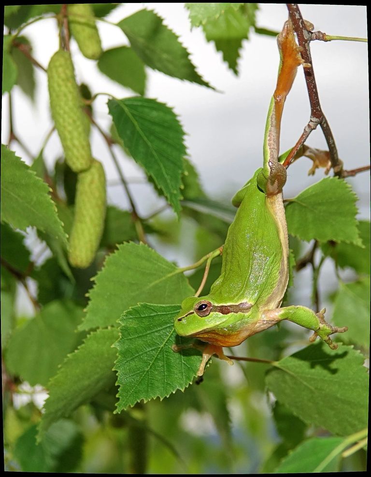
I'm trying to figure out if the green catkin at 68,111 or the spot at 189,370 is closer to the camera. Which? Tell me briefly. The spot at 189,370 is nearer the lens.
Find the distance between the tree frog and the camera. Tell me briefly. 20.1 cm from the camera.
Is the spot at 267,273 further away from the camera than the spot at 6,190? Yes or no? No
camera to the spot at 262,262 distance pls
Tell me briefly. Around 20.1 cm.
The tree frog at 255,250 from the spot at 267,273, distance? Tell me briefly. Looks like 0.6 cm.
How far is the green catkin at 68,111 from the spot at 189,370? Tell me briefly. Close to 9.6 cm.
